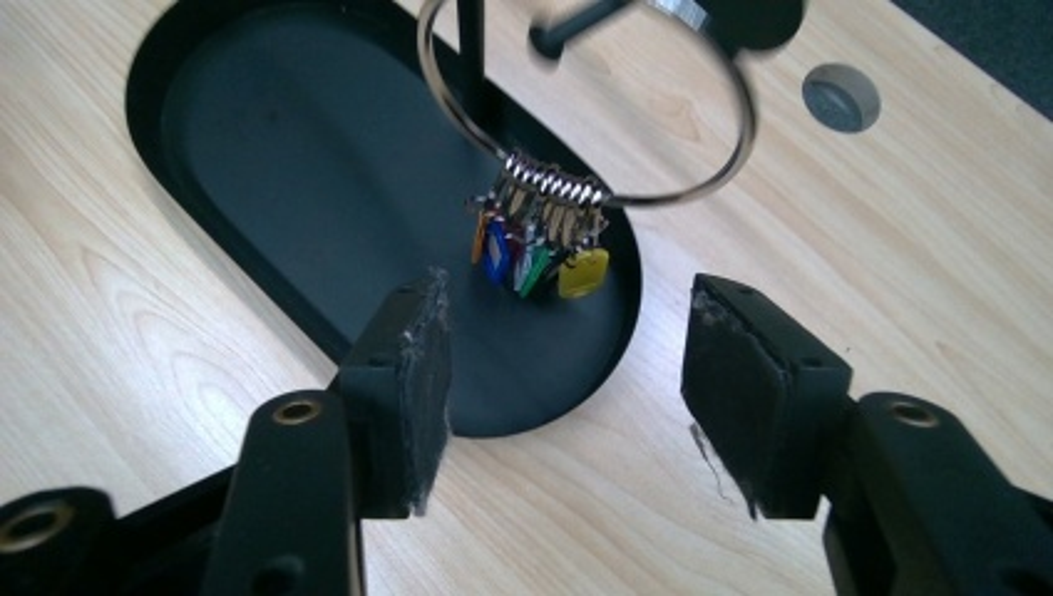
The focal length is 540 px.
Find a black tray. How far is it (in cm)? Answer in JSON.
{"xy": [247, 150], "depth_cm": 29.7}
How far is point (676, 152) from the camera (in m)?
0.32
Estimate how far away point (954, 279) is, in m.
0.31
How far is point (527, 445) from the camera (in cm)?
26.7
